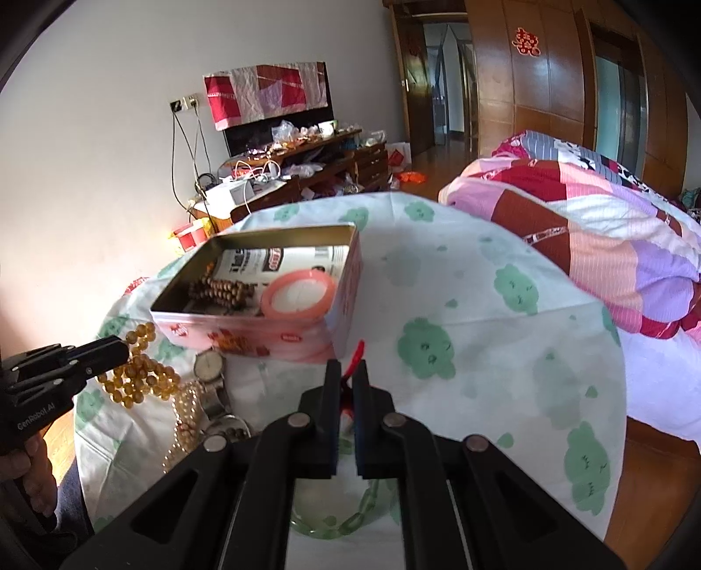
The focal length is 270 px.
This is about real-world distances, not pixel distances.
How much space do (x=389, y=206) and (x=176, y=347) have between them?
34.1cm

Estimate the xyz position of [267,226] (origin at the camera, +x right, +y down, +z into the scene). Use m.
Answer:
(-0.115, -0.110, 0.391)

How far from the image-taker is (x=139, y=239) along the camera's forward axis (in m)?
1.129

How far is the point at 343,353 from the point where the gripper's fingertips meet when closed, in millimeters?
83

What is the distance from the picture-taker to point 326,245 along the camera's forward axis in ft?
1.018

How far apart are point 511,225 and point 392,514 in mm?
505

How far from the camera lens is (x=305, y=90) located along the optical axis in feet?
4.518

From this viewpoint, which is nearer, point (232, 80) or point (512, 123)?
point (232, 80)

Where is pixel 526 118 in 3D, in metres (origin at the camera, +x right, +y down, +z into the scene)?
(1.836, -1.795, 1.736)

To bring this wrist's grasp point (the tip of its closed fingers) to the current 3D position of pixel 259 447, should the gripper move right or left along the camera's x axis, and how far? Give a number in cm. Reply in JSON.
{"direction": "left", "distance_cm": 2.4}

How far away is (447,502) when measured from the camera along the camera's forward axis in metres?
0.043

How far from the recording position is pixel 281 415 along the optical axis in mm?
178

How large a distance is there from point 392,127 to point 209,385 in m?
3.019

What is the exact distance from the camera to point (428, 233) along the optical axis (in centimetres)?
32.1

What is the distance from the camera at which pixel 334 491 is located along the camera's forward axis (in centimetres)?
13.2

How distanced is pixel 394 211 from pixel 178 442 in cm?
37.7

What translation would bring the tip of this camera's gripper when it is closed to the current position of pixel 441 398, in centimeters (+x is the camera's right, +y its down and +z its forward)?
(6.7, 3.2, 3.8)

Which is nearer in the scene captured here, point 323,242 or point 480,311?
point 480,311

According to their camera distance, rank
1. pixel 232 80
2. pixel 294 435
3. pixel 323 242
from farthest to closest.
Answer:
pixel 232 80 → pixel 323 242 → pixel 294 435

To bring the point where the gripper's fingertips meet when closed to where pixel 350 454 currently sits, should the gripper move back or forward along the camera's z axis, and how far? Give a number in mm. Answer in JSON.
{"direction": "forward", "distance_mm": 21}

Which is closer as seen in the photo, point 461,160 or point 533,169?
point 533,169

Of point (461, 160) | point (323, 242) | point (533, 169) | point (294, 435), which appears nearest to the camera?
point (294, 435)

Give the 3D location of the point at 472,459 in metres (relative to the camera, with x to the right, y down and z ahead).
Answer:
(0.035, 0.043, 0.057)

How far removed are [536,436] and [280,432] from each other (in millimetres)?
165

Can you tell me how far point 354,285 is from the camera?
25.1cm

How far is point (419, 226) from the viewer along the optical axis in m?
0.335

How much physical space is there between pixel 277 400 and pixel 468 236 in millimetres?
281
